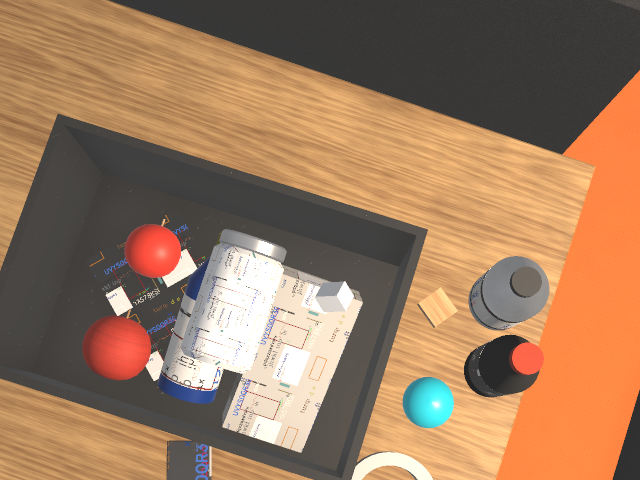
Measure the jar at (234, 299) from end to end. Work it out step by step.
Real span ≈ 13.1 cm
Endpoints: (213, 364), (255, 237)
Apparent span = √((255 − 213)² + (364 − 237)²) = 134 px
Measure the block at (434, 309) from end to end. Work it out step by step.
Real span ≈ 3.3 cm
Endpoints: (425, 316), (448, 299)
Apparent span = √((448 − 425)² + (316 − 299)²) = 29 px
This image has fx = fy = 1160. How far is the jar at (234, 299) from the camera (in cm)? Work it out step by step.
Depth = focal length × real span / apparent span = 1160 × 13.1 / 134 = 113.4 cm
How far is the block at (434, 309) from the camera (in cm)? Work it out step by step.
Depth = focal length × real span / apparent span = 1160 × 3.3 / 29 = 132.0 cm
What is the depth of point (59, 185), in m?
1.19
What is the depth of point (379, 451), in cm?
130.5
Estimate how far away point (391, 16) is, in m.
1.46
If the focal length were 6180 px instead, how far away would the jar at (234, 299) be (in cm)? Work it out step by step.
Depth = focal length × real span / apparent span = 6180 × 13.1 / 134 = 604.2 cm
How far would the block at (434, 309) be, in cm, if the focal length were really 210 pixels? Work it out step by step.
Depth = focal length × real span / apparent span = 210 × 3.3 / 29 = 23.9 cm
